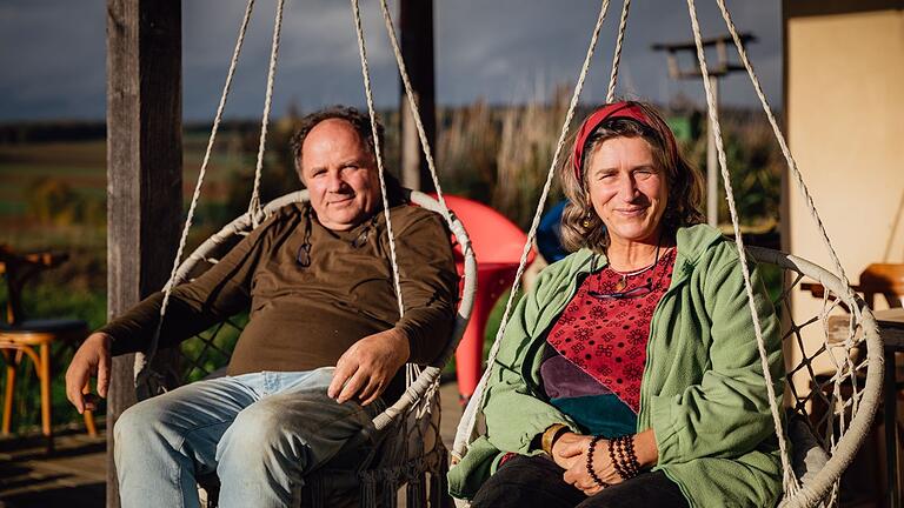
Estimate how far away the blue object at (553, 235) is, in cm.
407.8
